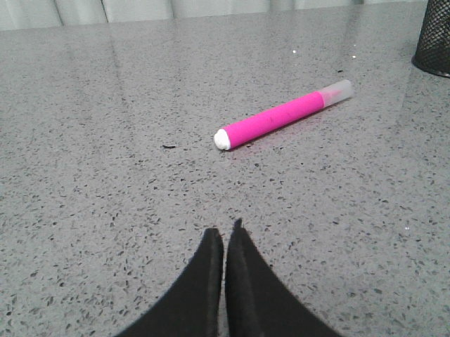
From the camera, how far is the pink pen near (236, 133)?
23 centimeters
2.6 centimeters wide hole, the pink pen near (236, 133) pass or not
yes
